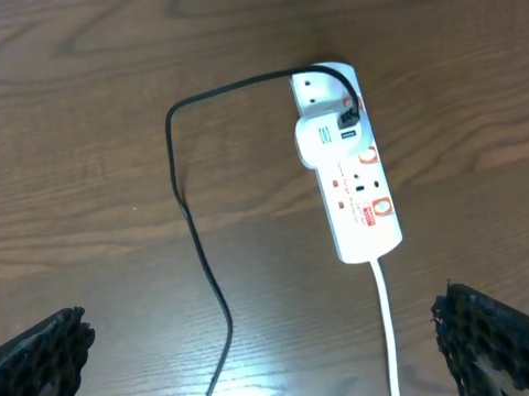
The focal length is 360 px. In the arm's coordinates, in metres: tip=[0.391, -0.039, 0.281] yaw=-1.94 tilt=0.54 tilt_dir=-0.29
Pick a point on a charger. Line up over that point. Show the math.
Charger: pixel (319, 140)
Where the gripper would land: (263, 259)
Gap right in the picture ≈ 0.053 m
Gap up in the picture ≈ 0.113 m
Picture right, in the arm's axes = (cos(yaw), sin(yaw)) = (cos(-1.94), sin(-1.94)) = (-0.361, -0.933)
Picture up, in the arm's axes = (-sin(yaw), cos(yaw)) = (0.933, -0.361)
Move = gap right × picture right + gap up × picture up = 0.053 × (-0.361, -0.933) + 0.113 × (0.933, -0.361) = (0.086, -0.090) m
Goal = tip + move = (0.391, -0.039) + (0.086, -0.090) = (0.477, -0.129) m
Length of the move = √(0.086² + (-0.090)²) = 0.124 m
Lined up to begin with (within 0.02 m)? 0.124 ≥ 0.02, so no
